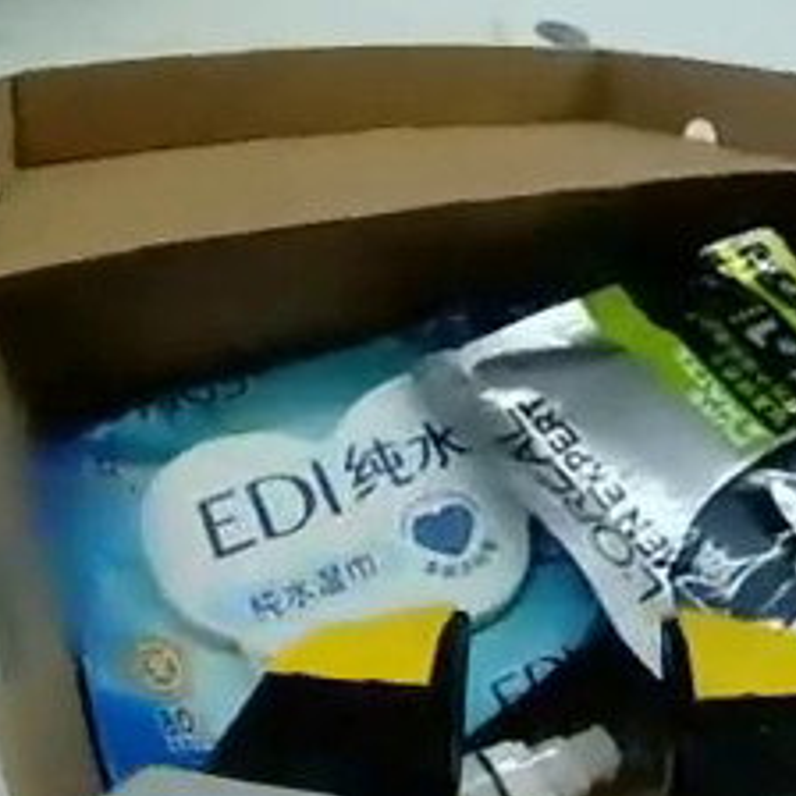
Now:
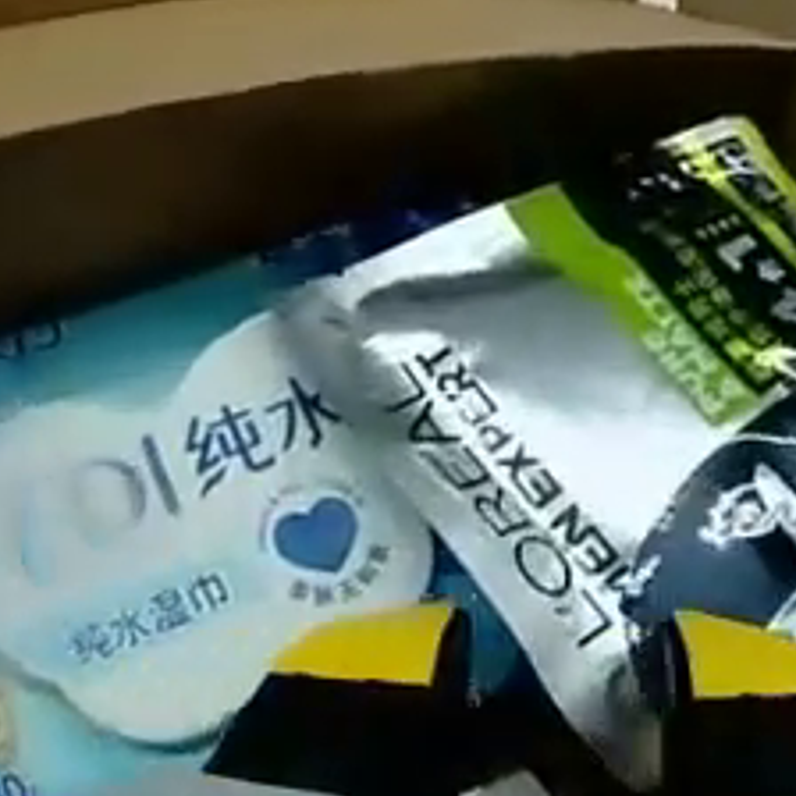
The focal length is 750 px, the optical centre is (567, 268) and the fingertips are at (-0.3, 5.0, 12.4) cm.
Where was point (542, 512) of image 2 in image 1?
[612, 510]
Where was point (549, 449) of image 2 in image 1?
[617, 468]
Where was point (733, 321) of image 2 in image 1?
[759, 382]
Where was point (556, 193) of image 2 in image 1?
[618, 291]
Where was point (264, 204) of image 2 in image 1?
[403, 295]
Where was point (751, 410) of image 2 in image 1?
[769, 446]
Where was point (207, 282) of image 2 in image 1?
[359, 352]
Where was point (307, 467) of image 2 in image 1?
[437, 483]
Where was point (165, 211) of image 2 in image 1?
[332, 296]
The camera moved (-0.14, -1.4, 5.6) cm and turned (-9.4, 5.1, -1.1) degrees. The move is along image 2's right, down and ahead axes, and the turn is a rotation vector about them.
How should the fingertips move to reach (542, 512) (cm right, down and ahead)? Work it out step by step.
Match in image 1: (612, 510)
Lens distortion: small
Without the rotation = (612, 510) rotated by (9.4, -5.1, 1.1) degrees = (541, 380)
Disparity in y = 380 - 512 = -132 px
Pixels from centre = 380 - 268 = 112 px
Depth = (focal length * move down - pixels from centre * move ahead) / disparity = (750 * (-1.4) - 112 * 5.6) / (-132) = (-1050 - 627.2) / (-132) = -1677.2 / (-132) = 12.7 cm
Right of the camera: about -0.4 cm
Down from the camera: about 4.3 cm
From the fingertips = (right, down, depth) - fingertips = (-0.4, 4.3, 12.7) - (-0.3, 5.0, 12.4) = (-0.1, -0.7, 0.3) cm
Would the fingertips close on that exact spot? yes
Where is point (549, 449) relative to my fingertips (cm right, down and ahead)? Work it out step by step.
Match in image 1: (617, 468)
Lens distortion: small
Without the rotation = (617, 468) rotated by (9.4, -5.1, 1.1) degrees = (547, 341)
Disparity in y = 341 - 449 = -108 px
Pixels from centre = 341 - 268 = 73 px
Depth = (focal length * move down - pixels from centre * move ahead) / disparity = (750 * (-1.4) - 73 * 5.6) / (-108) = (-1050 - 408.8) / (-108) = -1458.8 / (-108) = 13.5 cm
Right of the camera = (x - centre x) * depth / focal length = (549 - 567) * 13.5 / 750 = -0.3 cm
Down from the camera = (y - centre y) * depth / focal length = (449 - 268) * 13.5 / 750 = 3.3 cm
From the fingertips = (right, down, depth) - fingertips = (-0.3, 3.3, 13.5) - (-0.3, 5.0, 12.4) = (0.0, -1.7, 1.1) cm
Would the fingertips close on that exact spot? maybe
